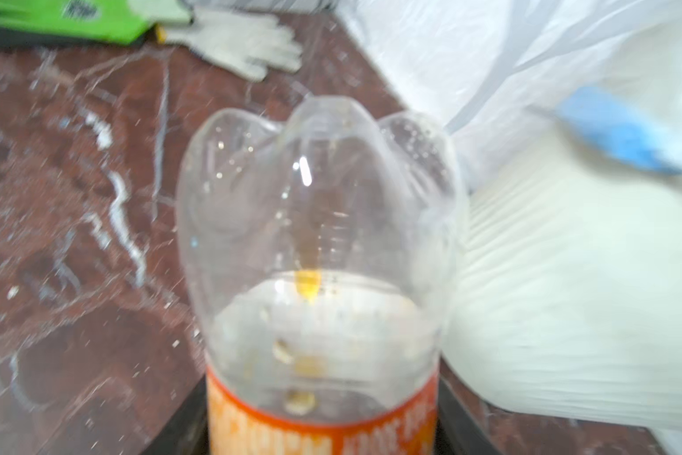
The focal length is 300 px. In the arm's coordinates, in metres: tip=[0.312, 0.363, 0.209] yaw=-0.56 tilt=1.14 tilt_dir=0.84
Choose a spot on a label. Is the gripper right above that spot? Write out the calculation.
Label: pixel (247, 431)
Spot straight below the gripper: (230, 404)
Error right in the image ~ -0.026 m, after correcting for the viewing angle (in raw pixels, the point is right of the landing spot)
Error up in the image ~ -0.016 m
Image right, in the arm's axes = (cos(yaw), sin(yaw)) = (cos(-0.56), sin(-0.56)) = (0.847, -0.531)
Image up, in the arm's axes = (-sin(yaw), cos(yaw)) = (0.531, 0.847)
Move = error right * image right + error up * image up = -0.026 * (0.847, -0.531) + (-0.016) * (0.531, 0.847) = (-0.031, 0.000) m
Target = tip + move = (0.312, 0.363) + (-0.031, 0.000) = (0.281, 0.363) m
Distance to move = sqrt((-0.031)**2 + 0.000**2) = 0.031 m
Lined up (within 0.02 m)? 0.031 >= 0.02, so no
